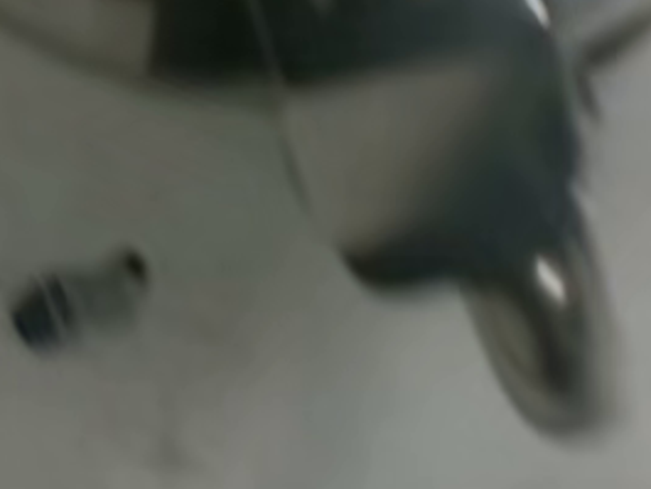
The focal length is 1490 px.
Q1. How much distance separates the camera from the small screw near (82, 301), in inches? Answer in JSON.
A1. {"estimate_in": 7.8}

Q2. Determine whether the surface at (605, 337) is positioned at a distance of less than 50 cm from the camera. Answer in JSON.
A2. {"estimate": true}

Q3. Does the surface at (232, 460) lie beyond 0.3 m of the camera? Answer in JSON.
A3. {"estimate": false}

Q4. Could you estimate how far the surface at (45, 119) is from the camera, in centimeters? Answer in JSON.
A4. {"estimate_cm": 19.4}

